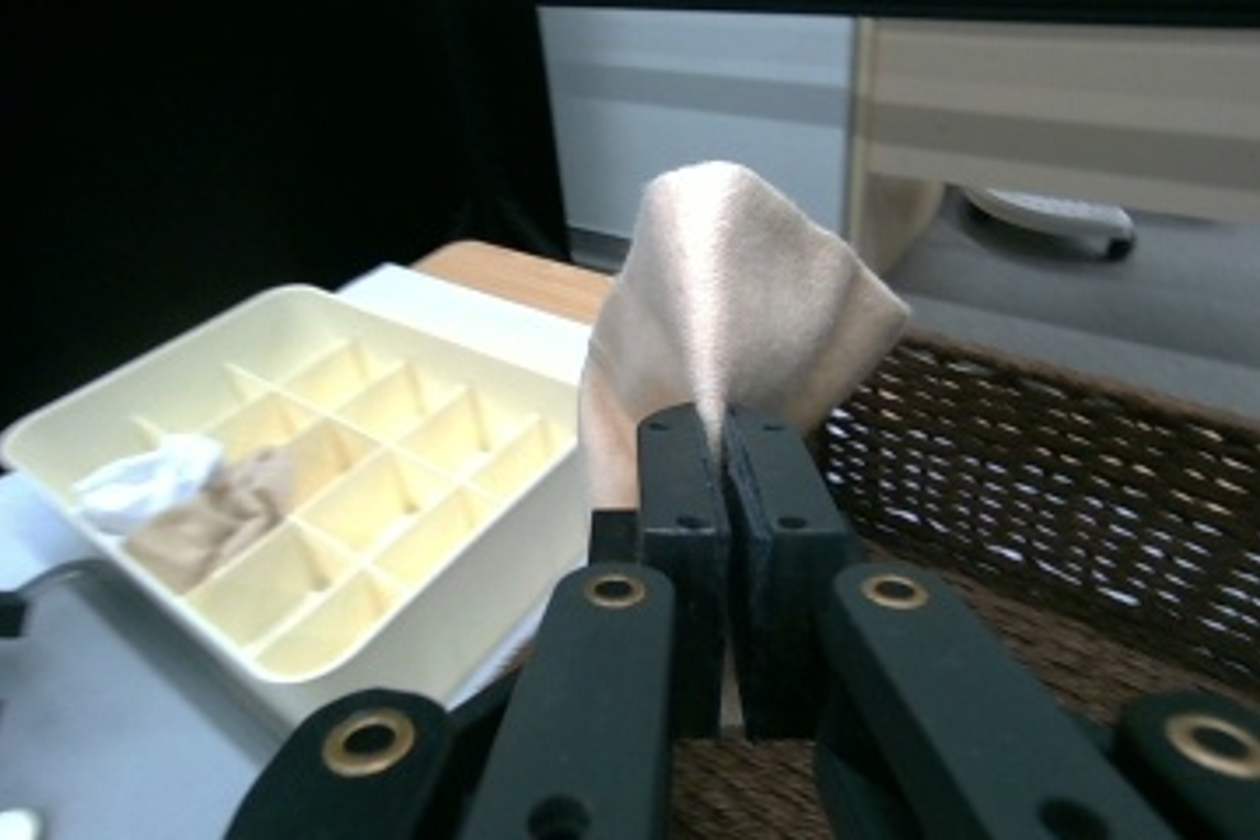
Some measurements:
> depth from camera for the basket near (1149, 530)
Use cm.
The depth is 30.6 centimetres.
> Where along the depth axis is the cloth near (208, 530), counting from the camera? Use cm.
Somewhere near 35.8 centimetres.
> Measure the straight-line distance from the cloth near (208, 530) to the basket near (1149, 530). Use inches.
I get 16.3 inches.
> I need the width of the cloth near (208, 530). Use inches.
Around 1.4 inches, I'd say.
